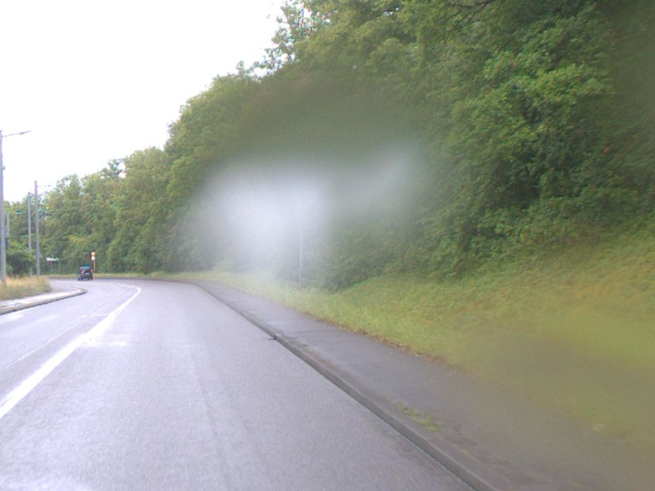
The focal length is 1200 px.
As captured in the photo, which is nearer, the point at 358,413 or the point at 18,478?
the point at 18,478

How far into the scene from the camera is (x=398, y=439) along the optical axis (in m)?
10.1

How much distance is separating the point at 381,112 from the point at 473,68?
34.2 feet

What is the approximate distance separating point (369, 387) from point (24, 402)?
3748 millimetres

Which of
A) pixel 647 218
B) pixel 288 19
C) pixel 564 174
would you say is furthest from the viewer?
pixel 288 19

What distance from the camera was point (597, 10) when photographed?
27557mm

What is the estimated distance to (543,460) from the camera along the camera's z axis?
27.7ft

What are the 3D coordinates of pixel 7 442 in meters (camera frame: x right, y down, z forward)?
(-2.69, 1.59, 9.91)

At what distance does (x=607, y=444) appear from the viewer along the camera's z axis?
29.7 feet

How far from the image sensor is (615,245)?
76.5 feet

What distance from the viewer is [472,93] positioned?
27381mm

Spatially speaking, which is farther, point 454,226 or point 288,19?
point 288,19

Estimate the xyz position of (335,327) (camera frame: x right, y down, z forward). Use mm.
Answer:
(150, 1496, 23139)

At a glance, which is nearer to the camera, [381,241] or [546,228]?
[546,228]

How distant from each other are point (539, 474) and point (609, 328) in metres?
9.52

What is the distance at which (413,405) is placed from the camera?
1146cm

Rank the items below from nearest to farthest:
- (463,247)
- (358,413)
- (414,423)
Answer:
(414,423)
(358,413)
(463,247)

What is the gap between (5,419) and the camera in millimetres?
11463

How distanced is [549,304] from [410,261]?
41.9 ft

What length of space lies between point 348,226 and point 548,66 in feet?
71.0

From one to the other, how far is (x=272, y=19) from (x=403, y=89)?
33110 mm

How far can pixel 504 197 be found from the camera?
28303mm

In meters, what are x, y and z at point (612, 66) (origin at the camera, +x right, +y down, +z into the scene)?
(5.74, -3.46, 25.28)
